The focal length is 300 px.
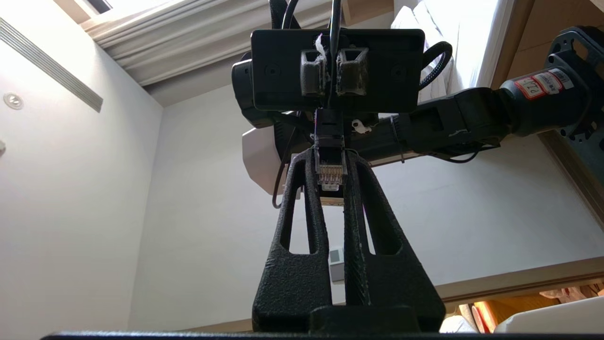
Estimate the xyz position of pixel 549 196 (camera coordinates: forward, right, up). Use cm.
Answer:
(149.6, 122.2, -12.5)

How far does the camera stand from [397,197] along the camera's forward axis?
1747 mm

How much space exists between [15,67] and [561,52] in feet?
7.497

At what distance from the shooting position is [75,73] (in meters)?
1.991

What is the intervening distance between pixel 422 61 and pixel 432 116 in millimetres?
275

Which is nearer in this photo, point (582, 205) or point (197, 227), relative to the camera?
point (582, 205)

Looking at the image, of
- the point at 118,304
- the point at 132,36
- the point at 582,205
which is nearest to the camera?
the point at 582,205

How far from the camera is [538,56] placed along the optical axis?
1.182 metres

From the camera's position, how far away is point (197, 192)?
2197 mm

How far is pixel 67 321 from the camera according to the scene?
157.3 centimetres

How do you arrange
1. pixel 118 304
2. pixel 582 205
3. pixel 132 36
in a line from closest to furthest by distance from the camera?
pixel 582 205
pixel 118 304
pixel 132 36

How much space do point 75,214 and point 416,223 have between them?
6.280 ft

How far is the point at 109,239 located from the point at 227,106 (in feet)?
4.277

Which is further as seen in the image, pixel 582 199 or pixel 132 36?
pixel 132 36

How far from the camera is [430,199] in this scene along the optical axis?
1684mm

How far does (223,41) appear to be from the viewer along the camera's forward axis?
7.825 feet

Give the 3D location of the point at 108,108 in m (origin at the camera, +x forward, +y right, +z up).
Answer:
(2.177, -1.381, 0.446)

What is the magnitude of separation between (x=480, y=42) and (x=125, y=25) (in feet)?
7.406

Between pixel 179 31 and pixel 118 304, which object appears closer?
pixel 118 304

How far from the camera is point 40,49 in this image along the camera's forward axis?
70.80 inches

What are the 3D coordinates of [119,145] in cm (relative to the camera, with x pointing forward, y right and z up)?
(218.7, -130.8, 18.4)

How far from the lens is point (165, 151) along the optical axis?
252.0cm

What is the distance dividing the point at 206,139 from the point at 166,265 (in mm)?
979
